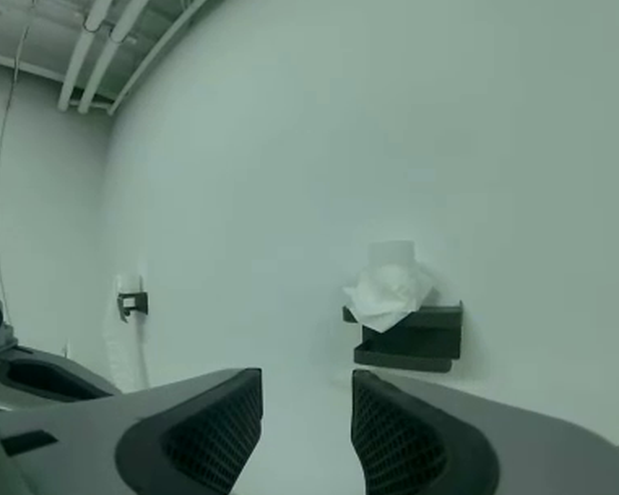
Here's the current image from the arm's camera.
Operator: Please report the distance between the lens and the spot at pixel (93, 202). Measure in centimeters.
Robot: 155.6 cm
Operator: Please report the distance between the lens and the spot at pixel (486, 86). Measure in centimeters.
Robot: 33.8 cm
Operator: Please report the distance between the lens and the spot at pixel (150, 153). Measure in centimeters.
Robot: 104.3 cm
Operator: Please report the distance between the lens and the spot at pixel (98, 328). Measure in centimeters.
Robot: 144.0 cm
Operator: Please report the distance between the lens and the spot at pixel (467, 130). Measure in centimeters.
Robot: 36.0 cm
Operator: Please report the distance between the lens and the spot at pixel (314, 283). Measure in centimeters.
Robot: 50.6 cm
